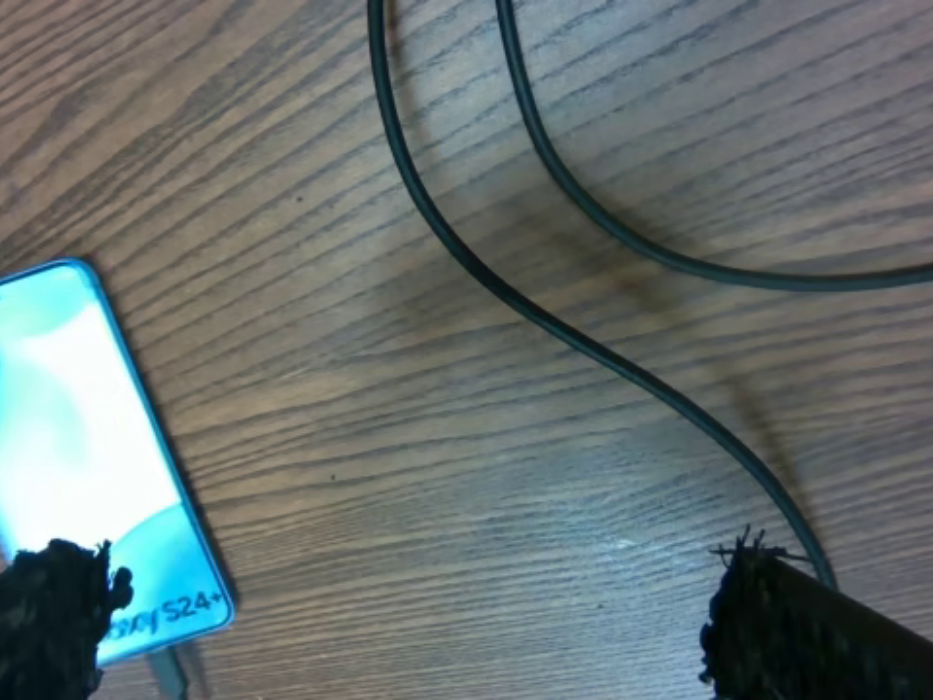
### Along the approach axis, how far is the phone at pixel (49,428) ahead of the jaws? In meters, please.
0.141 m.

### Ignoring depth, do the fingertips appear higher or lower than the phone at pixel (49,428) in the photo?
Lower.

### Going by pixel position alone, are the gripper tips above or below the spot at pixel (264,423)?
Below.

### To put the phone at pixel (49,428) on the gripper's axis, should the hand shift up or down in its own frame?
Down.

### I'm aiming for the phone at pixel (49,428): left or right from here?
Left.

